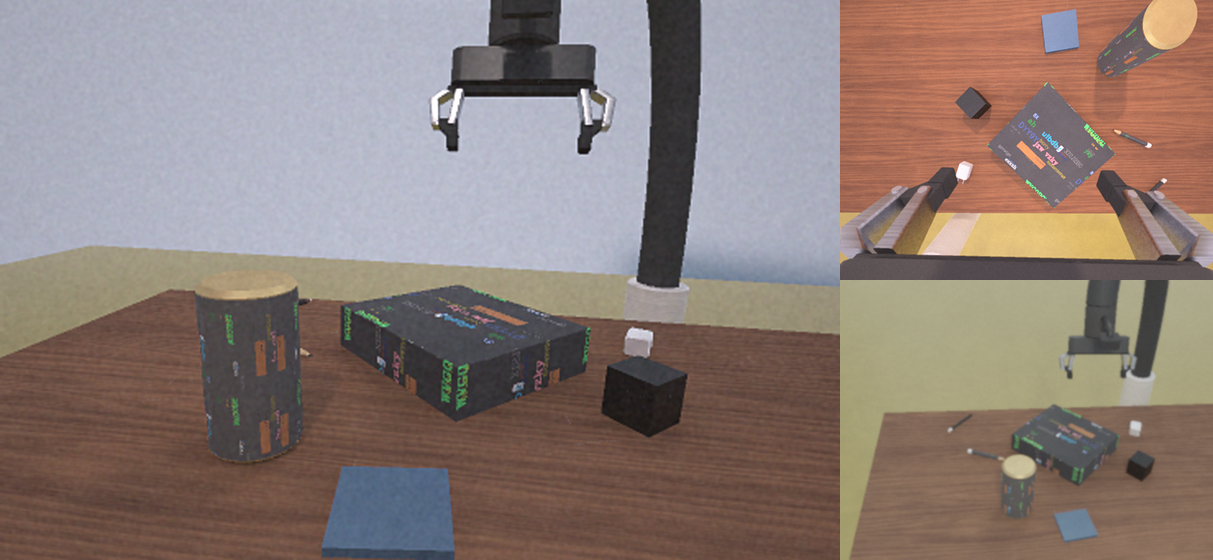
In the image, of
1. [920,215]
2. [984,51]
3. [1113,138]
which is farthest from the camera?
[1113,138]

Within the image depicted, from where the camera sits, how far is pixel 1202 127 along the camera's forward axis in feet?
0.990

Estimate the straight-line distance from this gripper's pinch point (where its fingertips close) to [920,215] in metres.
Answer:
0.065

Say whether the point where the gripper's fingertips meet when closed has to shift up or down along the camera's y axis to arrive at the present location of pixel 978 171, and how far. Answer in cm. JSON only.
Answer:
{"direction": "down", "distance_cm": 5.0}

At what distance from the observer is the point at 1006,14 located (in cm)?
27.4

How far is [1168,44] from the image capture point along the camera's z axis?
168mm

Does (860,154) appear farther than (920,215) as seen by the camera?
Yes

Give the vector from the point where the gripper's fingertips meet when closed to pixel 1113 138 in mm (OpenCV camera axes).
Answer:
(203, -31, 208)

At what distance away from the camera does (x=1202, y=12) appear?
0.268 metres

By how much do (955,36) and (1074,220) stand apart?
1.572 meters

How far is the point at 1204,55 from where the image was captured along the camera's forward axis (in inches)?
11.00

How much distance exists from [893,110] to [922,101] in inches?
2.94

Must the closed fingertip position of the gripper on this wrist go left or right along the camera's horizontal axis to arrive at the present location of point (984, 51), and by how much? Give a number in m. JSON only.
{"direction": "left", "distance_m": 0.090}

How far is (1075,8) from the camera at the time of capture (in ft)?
0.887

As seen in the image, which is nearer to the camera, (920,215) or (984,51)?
(920,215)

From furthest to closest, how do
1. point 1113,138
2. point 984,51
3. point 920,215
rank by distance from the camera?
point 1113,138, point 984,51, point 920,215

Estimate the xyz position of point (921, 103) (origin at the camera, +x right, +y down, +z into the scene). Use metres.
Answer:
(-0.240, -0.084, 0.304)

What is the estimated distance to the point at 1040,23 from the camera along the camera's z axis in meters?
0.276

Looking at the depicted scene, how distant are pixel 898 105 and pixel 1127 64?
475 mm

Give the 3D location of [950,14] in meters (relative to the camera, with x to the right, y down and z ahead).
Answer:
(-0.158, -0.261, 0.276)

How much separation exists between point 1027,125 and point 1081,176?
15.4 cm

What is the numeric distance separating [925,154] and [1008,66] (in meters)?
0.288

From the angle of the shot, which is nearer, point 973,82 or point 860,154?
point 973,82

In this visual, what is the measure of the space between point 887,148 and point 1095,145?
477 millimetres

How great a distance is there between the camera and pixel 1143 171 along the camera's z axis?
31.9 cm

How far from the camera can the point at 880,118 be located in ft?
1.019

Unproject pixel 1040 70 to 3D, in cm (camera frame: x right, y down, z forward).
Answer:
(3.1, -15.2, 28.9)
